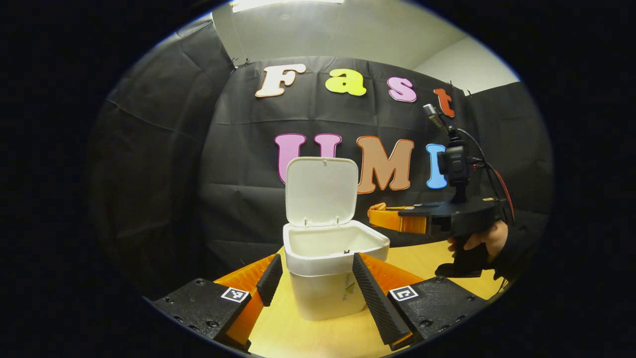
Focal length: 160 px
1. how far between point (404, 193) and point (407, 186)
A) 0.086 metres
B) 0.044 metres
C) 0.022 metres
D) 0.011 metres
B
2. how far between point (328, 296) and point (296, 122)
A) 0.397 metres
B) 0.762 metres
B
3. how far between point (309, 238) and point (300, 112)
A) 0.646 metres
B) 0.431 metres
A
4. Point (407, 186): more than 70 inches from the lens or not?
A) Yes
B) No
B
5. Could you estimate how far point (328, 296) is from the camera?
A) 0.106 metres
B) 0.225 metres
B
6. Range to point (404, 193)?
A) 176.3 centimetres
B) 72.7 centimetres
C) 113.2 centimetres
B
